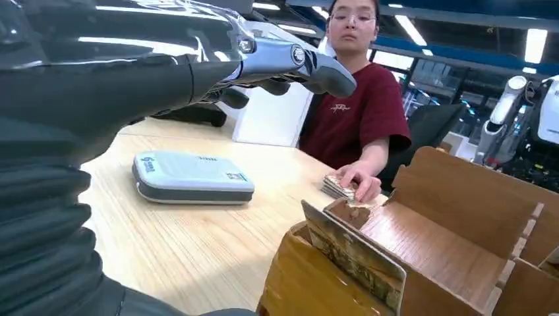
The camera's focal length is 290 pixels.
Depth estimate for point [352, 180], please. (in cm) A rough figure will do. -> Point [352, 180] sits about 51 cm away.
